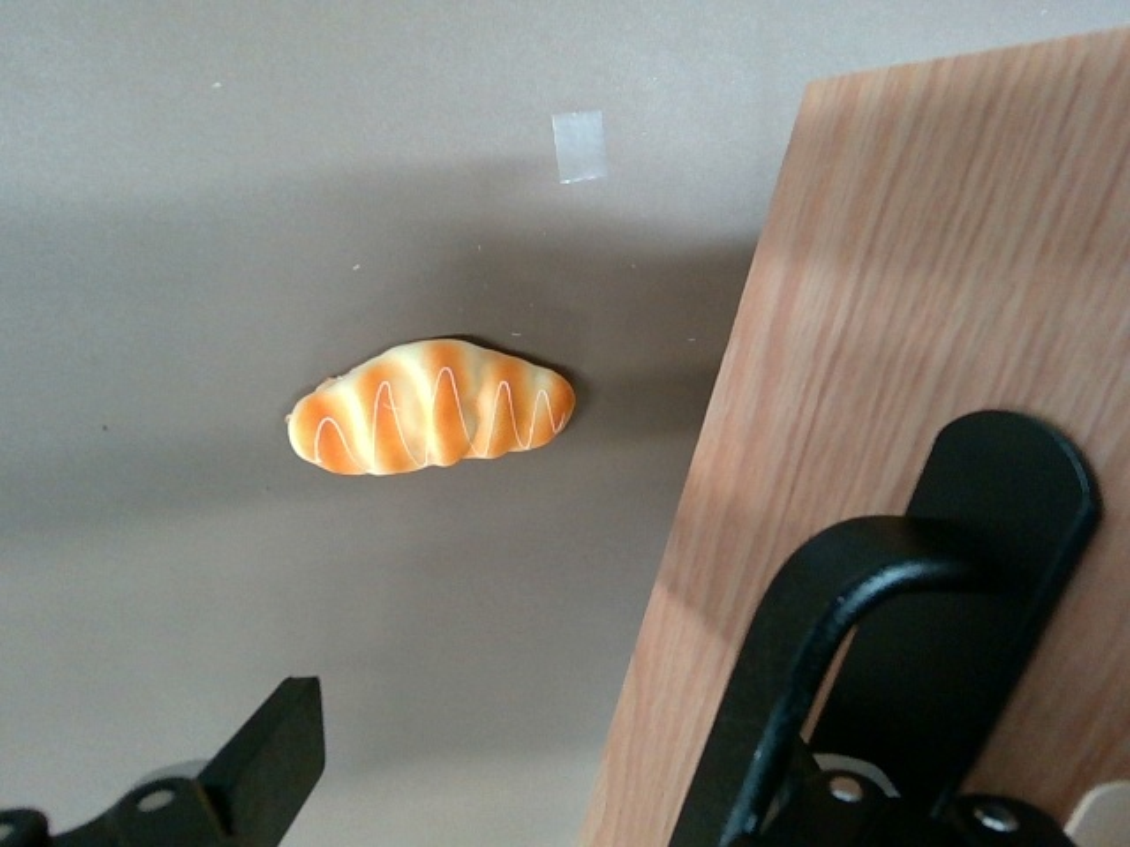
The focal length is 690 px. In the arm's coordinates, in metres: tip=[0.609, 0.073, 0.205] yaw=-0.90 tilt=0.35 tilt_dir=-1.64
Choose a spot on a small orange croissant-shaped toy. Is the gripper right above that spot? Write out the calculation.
Small orange croissant-shaped toy: pixel (433, 406)
Where the gripper would land: (444, 408)
Error right in the picture ≈ -0.005 m
Error up in the picture ≈ 0.002 m
Picture right, in the arm's axes = (cos(yaw), sin(yaw)) = (cos(-0.90), sin(-0.90)) = (0.622, -0.783)
Picture up, in the arm's axes = (-sin(yaw), cos(yaw)) = (0.783, 0.622)
Move = error right · picture right + error up · picture up = -0.005 · (0.622, -0.783) + 0.002 · (0.783, 0.622) = (-0.002, 0.005) m
Goal = tip + move = (0.609, 0.073) + (-0.002, 0.005) = (0.607, 0.078) m
Distance to move = √((-0.002)² + 0.005²) = 0.005 m
Lined up (within 0.02 m)? 0.005 < 0.02, so yes
